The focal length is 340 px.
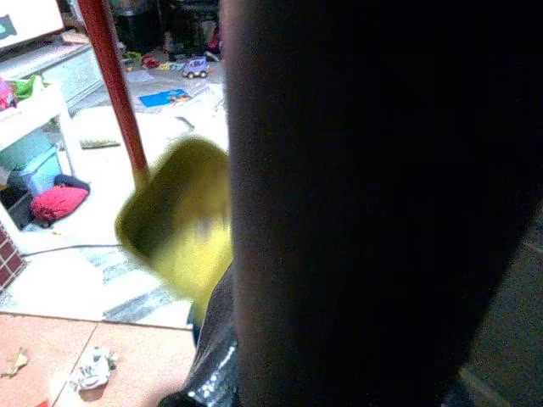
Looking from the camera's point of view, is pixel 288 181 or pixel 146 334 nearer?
pixel 288 181

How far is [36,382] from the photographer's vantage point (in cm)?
81.5

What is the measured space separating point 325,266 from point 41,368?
1.043m

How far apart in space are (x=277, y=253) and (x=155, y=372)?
36.28 inches

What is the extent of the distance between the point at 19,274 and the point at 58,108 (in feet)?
1.972

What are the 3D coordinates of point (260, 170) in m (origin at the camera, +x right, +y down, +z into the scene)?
(-0.002, -0.005, 0.061)

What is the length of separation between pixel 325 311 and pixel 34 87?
1441 mm

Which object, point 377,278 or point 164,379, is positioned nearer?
point 377,278

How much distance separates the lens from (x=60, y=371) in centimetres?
83.4

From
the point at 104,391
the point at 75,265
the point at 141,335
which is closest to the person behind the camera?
the point at 104,391

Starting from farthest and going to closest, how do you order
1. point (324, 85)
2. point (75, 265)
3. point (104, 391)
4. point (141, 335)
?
point (75, 265) → point (141, 335) → point (104, 391) → point (324, 85)

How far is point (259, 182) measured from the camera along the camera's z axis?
0.062m

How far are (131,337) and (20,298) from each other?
37.1cm

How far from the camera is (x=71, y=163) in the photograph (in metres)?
1.386

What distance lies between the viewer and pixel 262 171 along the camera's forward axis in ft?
0.201

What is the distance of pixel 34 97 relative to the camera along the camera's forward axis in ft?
3.770

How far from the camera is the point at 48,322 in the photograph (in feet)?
3.068

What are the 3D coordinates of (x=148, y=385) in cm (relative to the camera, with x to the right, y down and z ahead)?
(-28.7, 44.2, 81.5)

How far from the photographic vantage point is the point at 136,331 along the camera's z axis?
3.023 ft

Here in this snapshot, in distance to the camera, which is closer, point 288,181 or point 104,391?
point 288,181

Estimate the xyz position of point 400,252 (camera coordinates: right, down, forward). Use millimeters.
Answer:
(23, 9, 60)

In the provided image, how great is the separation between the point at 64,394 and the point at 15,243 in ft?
1.746

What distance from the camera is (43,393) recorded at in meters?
0.797
